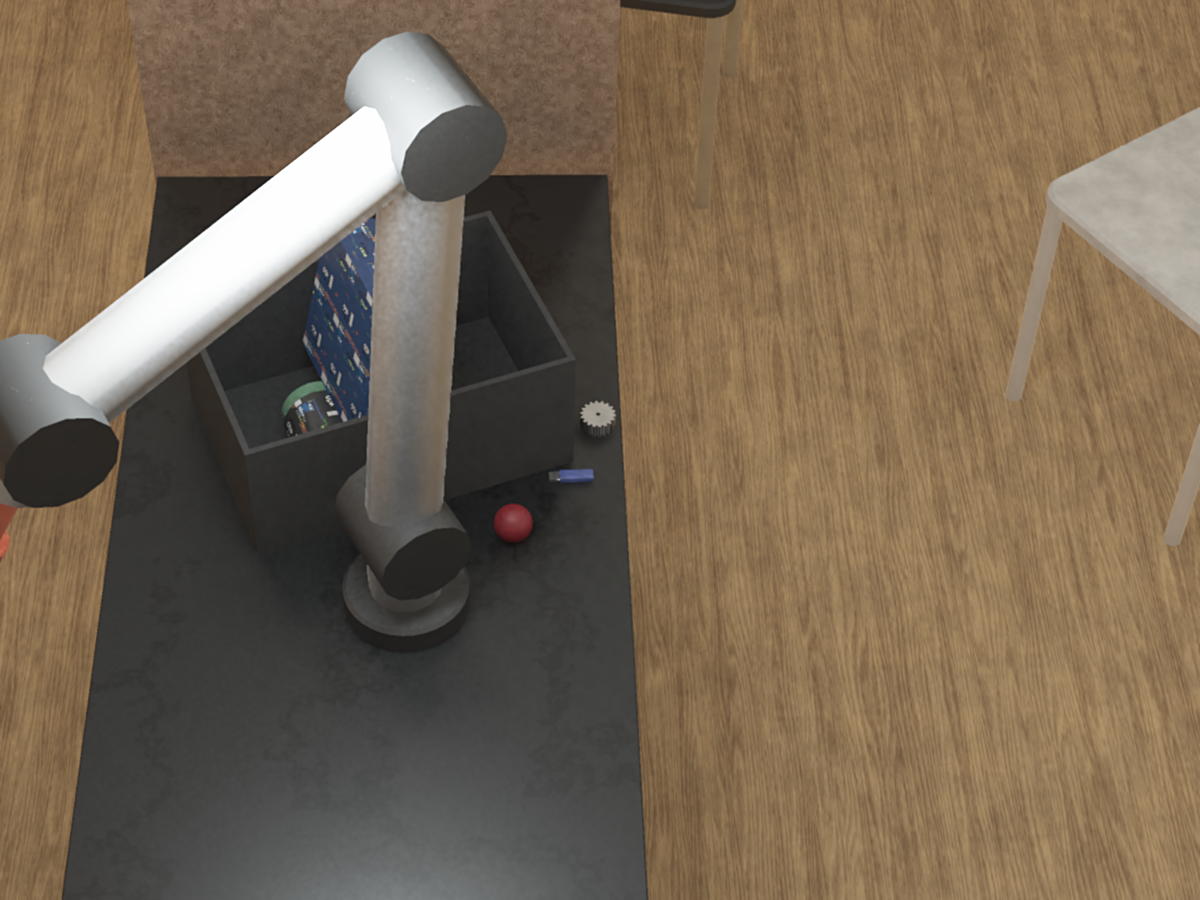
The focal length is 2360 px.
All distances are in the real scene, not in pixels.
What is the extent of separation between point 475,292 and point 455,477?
281 mm

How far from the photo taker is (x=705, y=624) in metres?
3.642

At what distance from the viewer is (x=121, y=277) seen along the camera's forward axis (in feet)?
13.507

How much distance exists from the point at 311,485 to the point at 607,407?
385mm

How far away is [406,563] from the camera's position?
2437 millimetres

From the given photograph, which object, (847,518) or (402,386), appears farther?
(847,518)

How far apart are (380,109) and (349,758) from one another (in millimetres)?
732

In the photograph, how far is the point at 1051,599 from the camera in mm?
3691

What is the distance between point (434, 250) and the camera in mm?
2162

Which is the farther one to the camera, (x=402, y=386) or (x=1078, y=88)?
(x=1078, y=88)

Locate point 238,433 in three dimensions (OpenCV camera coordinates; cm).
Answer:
(-38.6, -1.8, 251.6)

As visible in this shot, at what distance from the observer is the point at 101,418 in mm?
2028

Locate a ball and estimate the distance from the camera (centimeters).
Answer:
(513, 523), 261.5 centimeters

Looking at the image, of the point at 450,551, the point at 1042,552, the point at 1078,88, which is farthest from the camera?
the point at 1078,88

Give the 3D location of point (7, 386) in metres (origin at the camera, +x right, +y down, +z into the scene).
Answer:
(-0.509, -0.055, 2.023)

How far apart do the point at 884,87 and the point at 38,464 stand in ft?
9.148

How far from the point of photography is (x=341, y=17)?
2.900 metres

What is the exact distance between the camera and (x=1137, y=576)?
3.726m
